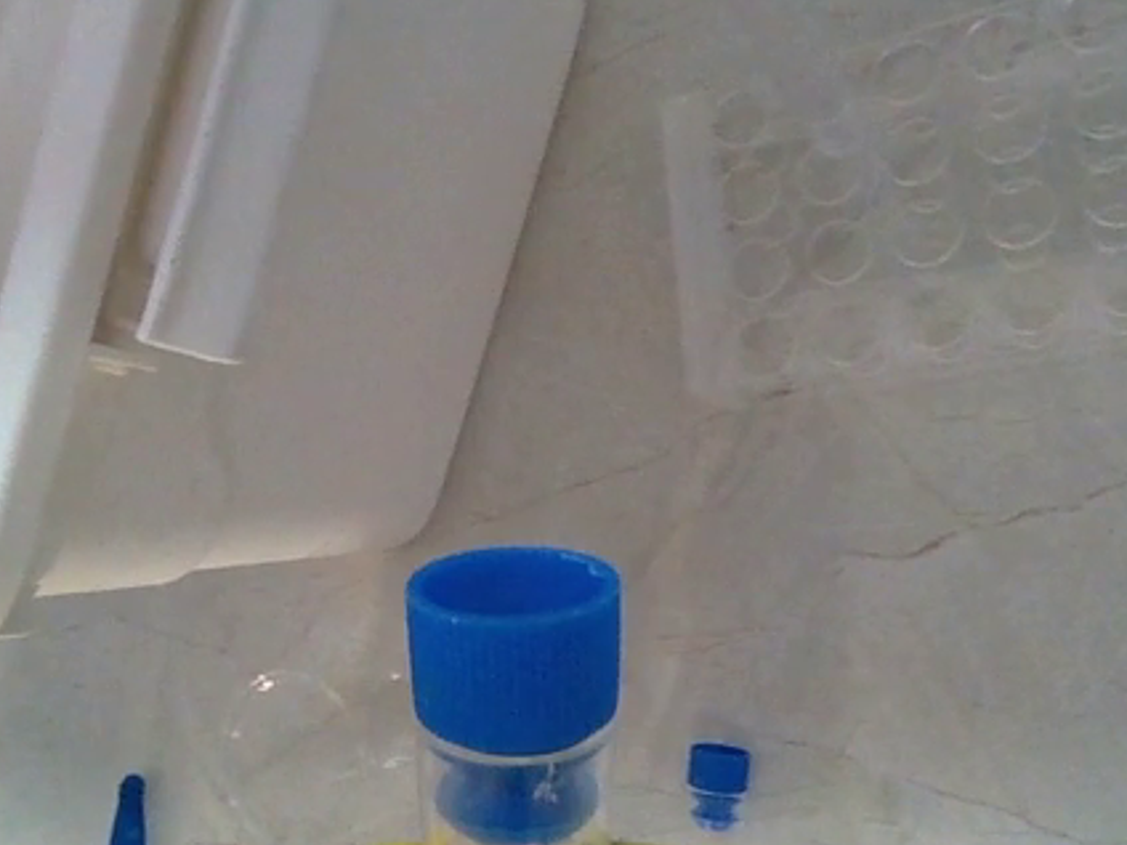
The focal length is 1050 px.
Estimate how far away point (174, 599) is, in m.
0.379
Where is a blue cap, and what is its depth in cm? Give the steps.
Position in the image: (514, 625)
Edges: (410, 652), (620, 652)
Size in the image = 620 - 410 = 210 px
Real size ≈ 1.5 cm
Depth = focal length × real size / size in the image = 1050 × 1.5 / 210 = 7.5 cm
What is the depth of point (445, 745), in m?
0.075
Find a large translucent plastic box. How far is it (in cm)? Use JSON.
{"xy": [94, 195], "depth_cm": 15.9}
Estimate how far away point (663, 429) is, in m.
0.291
